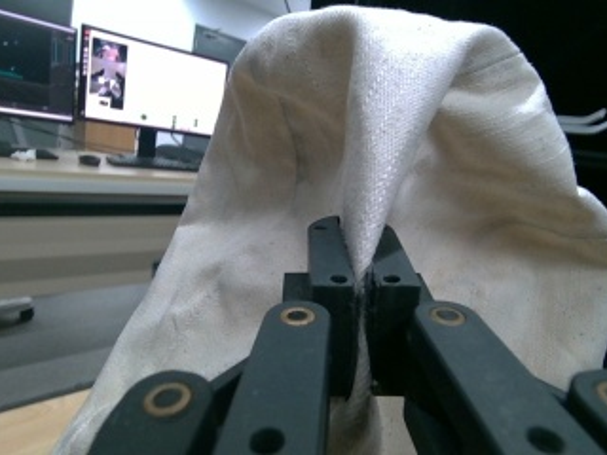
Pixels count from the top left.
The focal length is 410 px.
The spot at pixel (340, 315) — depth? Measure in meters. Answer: around 0.081 m
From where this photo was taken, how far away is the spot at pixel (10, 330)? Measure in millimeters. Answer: around 1643 mm
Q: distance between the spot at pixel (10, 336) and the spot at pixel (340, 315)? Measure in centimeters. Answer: around 196.5 cm
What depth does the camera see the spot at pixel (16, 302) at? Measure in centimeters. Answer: around 167.7 cm
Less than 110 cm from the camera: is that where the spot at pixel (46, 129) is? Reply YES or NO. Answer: NO
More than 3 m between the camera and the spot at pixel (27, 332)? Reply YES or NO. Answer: NO
